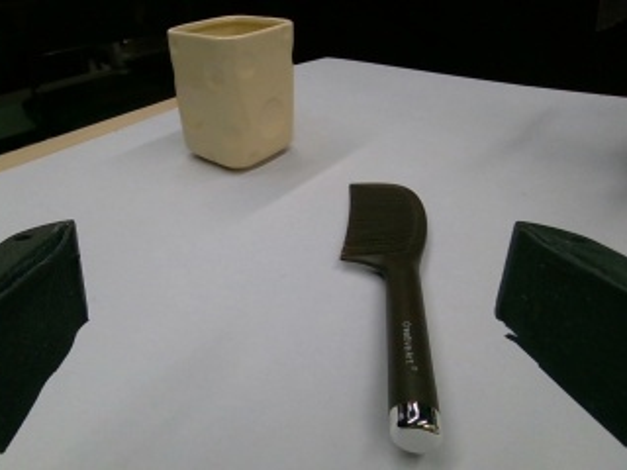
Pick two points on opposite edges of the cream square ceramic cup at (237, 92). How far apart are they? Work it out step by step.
True size: about 9.8 cm
Opposite edges: (177, 92), (292, 92)
Size in pixels = 292 - 177 = 115 px
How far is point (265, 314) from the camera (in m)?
0.23
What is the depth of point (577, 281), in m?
0.07
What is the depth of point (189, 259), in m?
0.27
